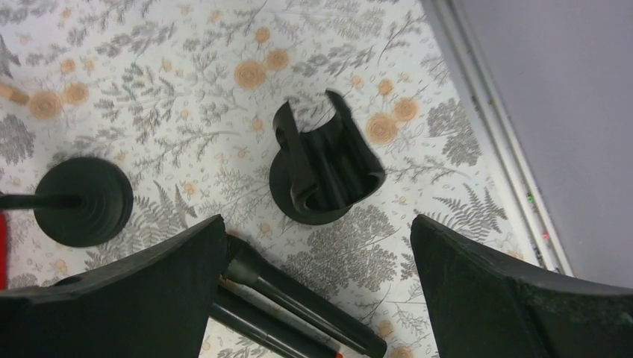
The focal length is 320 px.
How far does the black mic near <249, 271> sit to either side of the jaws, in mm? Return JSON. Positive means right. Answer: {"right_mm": -77}
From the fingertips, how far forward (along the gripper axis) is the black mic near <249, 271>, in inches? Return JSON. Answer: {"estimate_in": 2.8}
